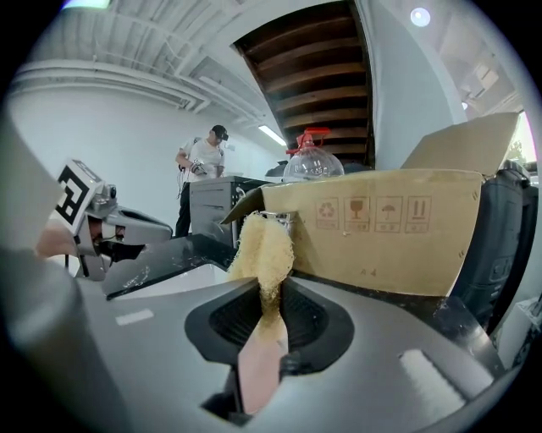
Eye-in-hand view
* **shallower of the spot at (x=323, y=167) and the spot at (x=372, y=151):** the spot at (x=323, y=167)
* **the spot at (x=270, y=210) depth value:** 0.3m
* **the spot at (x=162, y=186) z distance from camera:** 1.5m
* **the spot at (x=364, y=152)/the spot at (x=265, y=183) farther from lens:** the spot at (x=364, y=152)
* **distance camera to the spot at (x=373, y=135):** 1.3m
